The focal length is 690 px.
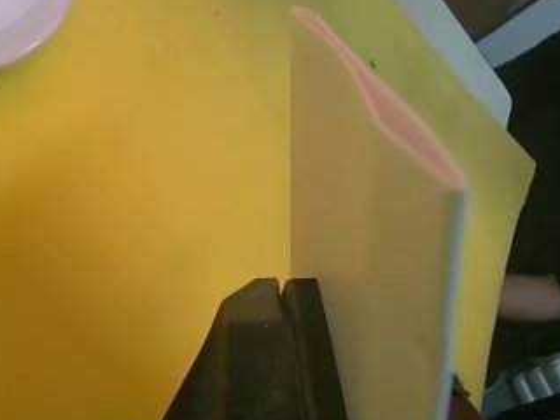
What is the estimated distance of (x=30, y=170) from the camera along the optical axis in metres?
0.130

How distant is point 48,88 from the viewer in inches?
5.67

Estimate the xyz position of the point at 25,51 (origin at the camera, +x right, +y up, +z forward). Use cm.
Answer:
(-4.5, 2.8, 12.0)

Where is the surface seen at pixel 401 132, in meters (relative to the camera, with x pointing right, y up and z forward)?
(0.010, 0.006, 0.060)

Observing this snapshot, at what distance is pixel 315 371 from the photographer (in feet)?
0.214

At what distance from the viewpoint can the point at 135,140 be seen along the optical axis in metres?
0.157

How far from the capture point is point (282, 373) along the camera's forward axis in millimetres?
66

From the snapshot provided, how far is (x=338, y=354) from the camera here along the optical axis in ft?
0.215

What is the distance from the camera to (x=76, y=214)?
13.2 cm

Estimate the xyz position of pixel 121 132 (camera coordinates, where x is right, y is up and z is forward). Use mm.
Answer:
(-35, 17, 155)

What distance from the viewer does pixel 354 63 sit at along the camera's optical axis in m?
0.069

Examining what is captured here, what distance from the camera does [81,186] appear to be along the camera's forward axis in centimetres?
13.7
